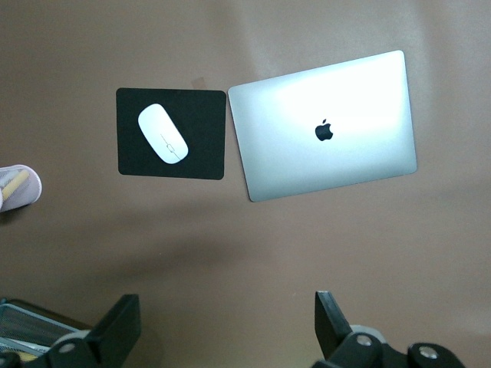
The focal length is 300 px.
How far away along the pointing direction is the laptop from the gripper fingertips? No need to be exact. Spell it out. thirty-seven centimetres
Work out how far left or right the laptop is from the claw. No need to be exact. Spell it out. right fifteen centimetres
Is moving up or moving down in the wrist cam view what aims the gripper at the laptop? up
